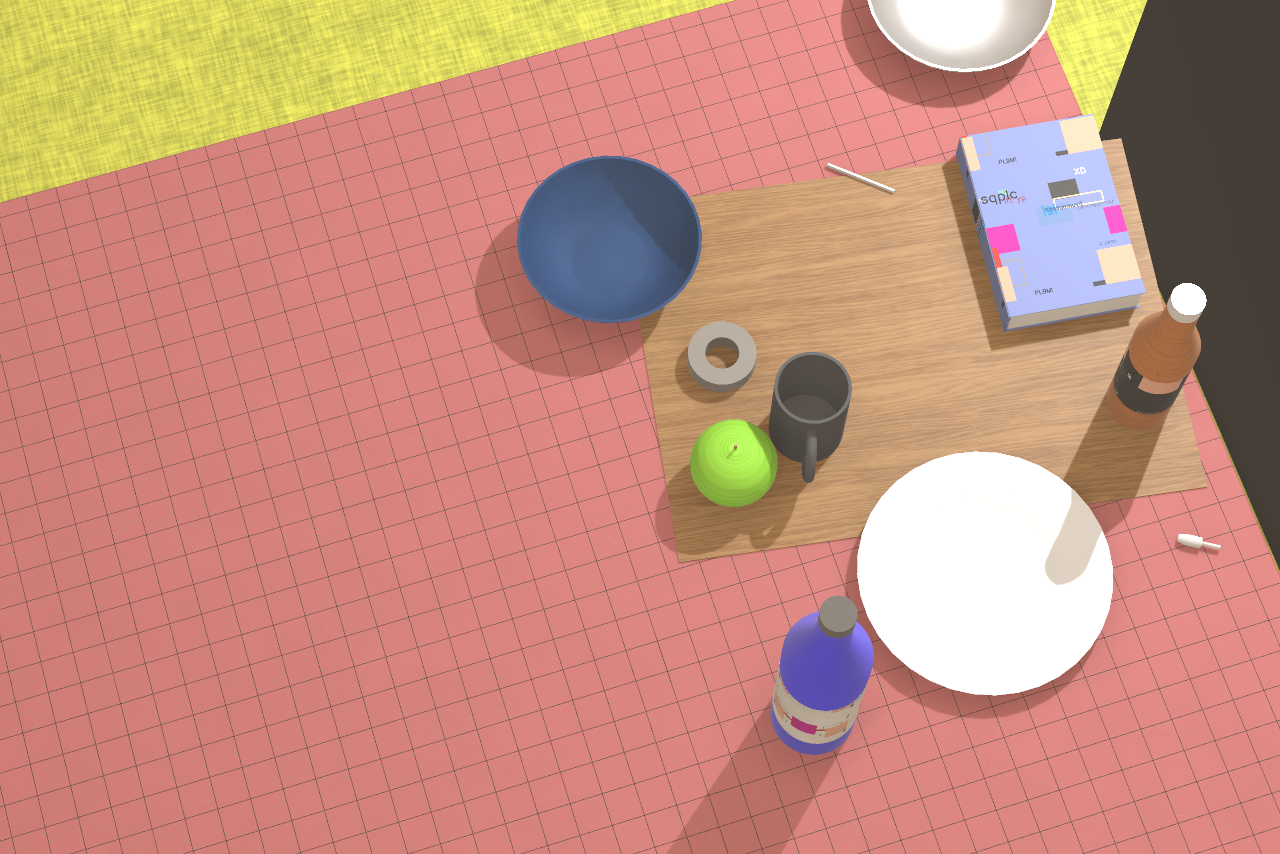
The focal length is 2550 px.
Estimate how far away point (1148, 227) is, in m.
3.075
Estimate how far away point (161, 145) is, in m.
3.168
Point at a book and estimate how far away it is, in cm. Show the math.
Pixel: (1049, 222)
Endpoints: (1024, 126), (1076, 318)
Size in the image = √((1076 − 1024)² + (318 − 126)²) = 199 px
Physical size ≈ 19.8 cm
Distance = focal length × physical size ÷ size in the image = 2550 × 19.8 ÷ 199 = 253.7 cm
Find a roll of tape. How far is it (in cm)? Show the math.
Pixel: (726, 338)
Endpoints: (688, 353), (755, 359)
Size in the image = √((755 − 688)² + (359 − 353)²) = 67 px
Physical size ≈ 6.3 cm
Distance = focal length × physical size ÷ size in the image = 2550 × 6.3 ÷ 67 = 239.8 cm
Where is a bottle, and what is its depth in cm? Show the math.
Pixel: (821, 678)
Endpoints: (779, 665), (866, 684)
Size in the image = √((866 − 779)² + (684 − 665)²) = 89 px
Physical size ≈ 7.3 cm
Distance = focal length × physical size ÷ size in the image = 2550 × 7.3 ÷ 89 = 209.2 cm
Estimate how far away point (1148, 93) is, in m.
2.942
